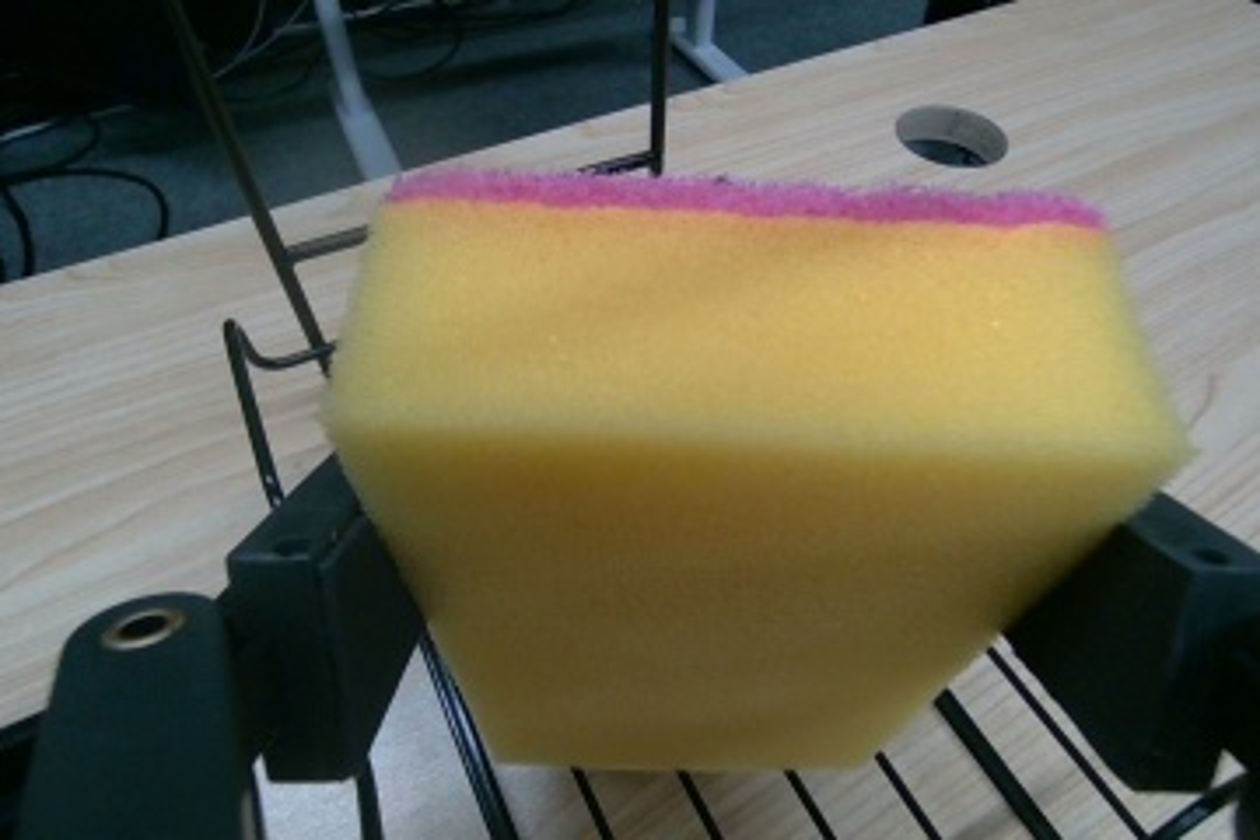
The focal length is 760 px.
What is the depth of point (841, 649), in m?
0.08
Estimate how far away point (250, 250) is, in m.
0.28
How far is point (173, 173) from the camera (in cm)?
137.2
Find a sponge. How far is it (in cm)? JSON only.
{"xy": [750, 425], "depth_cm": 5.0}
